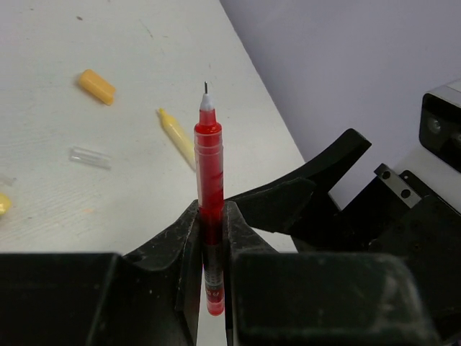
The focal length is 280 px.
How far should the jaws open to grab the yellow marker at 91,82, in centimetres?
2.2 cm
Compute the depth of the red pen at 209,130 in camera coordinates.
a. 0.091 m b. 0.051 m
a
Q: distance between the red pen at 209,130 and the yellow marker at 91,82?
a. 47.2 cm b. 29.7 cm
b
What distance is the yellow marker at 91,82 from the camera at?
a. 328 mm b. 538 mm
a
